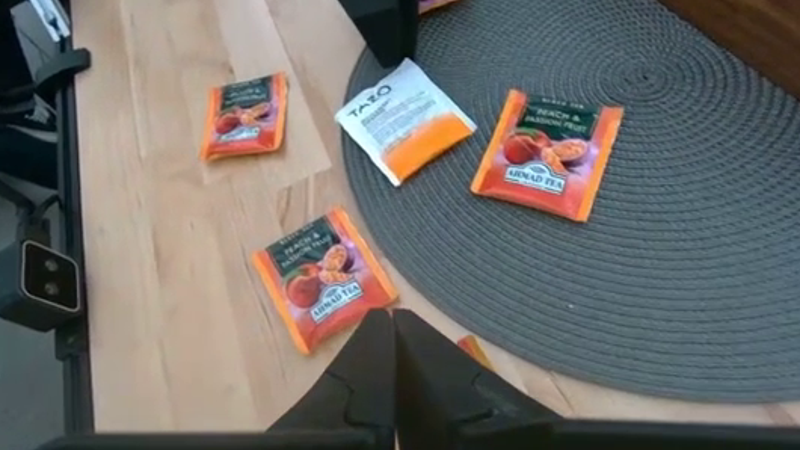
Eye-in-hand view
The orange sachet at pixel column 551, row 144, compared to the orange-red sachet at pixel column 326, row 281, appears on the right side in the image.
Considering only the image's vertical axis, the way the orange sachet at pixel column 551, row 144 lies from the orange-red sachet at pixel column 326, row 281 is up.
